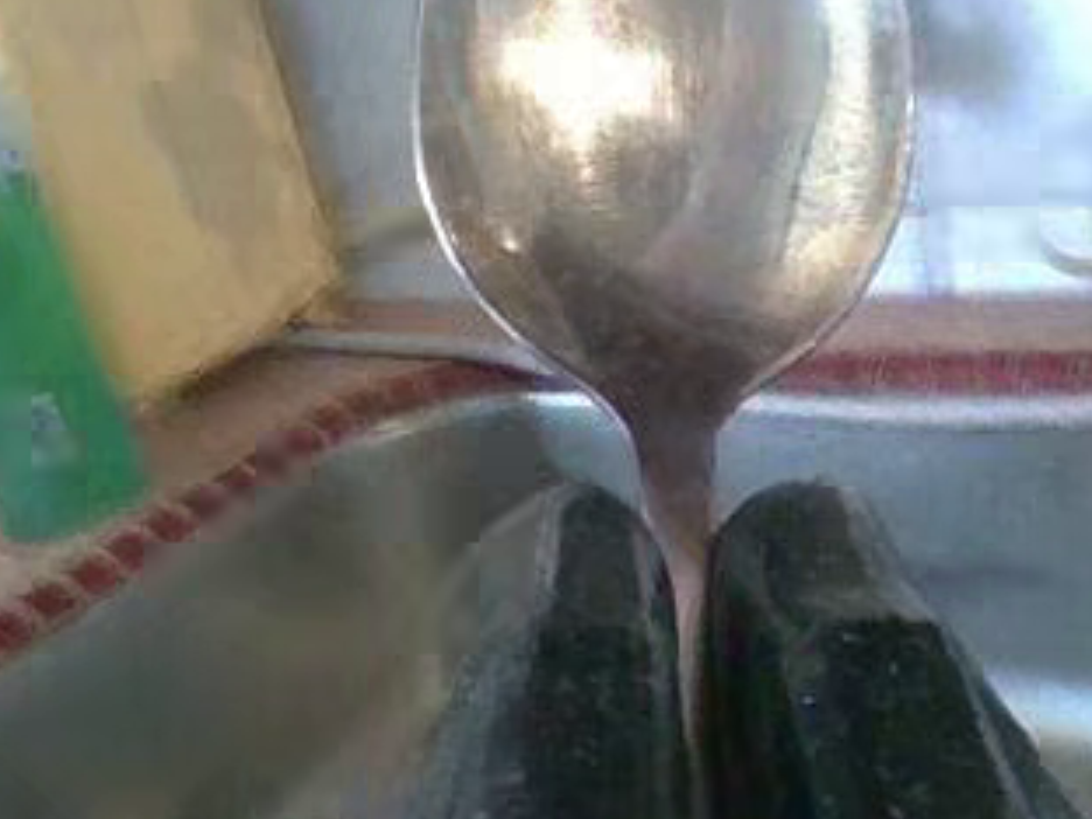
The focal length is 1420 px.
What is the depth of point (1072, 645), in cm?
51.1
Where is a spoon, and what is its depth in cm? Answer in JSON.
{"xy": [666, 36], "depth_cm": 11.5}
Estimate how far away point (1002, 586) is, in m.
0.517
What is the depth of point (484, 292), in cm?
11.7
